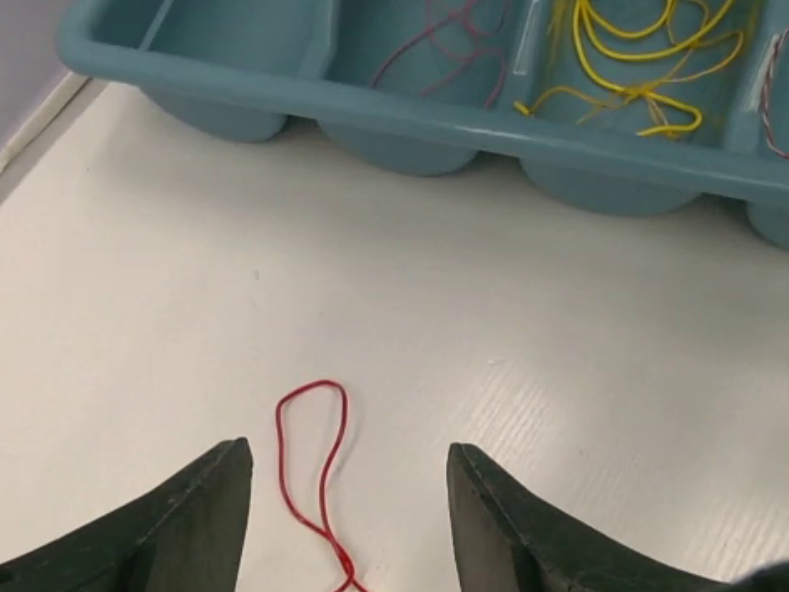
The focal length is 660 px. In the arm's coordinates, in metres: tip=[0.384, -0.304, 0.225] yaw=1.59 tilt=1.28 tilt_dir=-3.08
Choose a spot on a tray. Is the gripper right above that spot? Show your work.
Tray: pixel (385, 131)
Spot straight below the gripper: (421, 563)
Error right in the image: about -0.004 m
Error up in the image: about 0.200 m
Image right, in the arm's axes = (cos(yaw), sin(yaw)) = (cos(1.59), sin(1.59)) = (-0.019, 1.000)
Image up, in the arm's axes = (-sin(yaw), cos(yaw)) = (-1.000, -0.019)
Move = error right * image right + error up * image up = -0.004 * (-0.019, 1.000) + 0.200 * (-1.000, -0.019) = (-0.200, -0.008) m
New position = tip + move = (0.384, -0.304) + (-0.200, -0.008) = (0.184, -0.312) m
Length of the move = sqrt((-0.200)^2 + (-0.008)^2) = 0.200 m
Lined up (within 0.02 m)? 0.200 >= 0.02, so no
